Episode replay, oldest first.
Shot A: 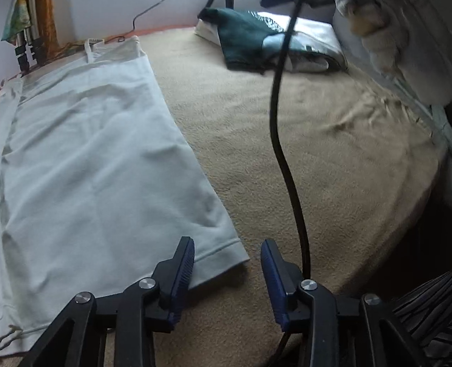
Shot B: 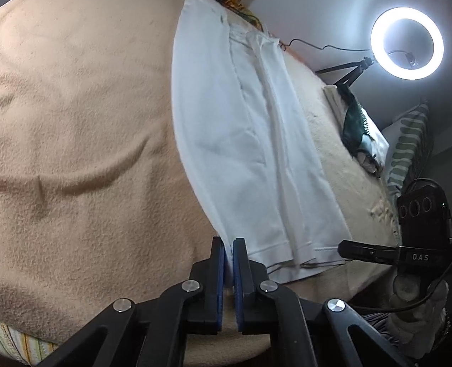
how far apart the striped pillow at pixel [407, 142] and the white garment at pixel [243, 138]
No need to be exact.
The striped pillow at pixel [407, 142] and the white garment at pixel [243, 138] sit about 102 cm from each other.
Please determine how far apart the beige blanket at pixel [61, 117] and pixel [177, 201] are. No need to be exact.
The estimated distance from pixel [177, 201] to the beige blanket at pixel [61, 117] is 10 cm.
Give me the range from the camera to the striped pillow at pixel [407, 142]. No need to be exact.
Looking through the camera, the striped pillow at pixel [407, 142] is about 75 cm away.
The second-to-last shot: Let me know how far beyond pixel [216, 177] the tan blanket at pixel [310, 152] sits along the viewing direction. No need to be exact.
Relative to pixel [216, 177], the tan blanket at pixel [310, 152] is further back by 3 cm.
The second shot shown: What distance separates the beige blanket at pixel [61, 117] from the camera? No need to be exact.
Looking through the camera, the beige blanket at pixel [61, 117] is about 11 cm away.
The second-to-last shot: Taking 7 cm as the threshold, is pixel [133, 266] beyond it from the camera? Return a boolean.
True
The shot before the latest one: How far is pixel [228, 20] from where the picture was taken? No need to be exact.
The distance from the camera to pixel [228, 20] is 30 cm.
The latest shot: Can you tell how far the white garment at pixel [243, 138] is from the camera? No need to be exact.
The camera sees the white garment at pixel [243, 138] at a depth of 19 cm.
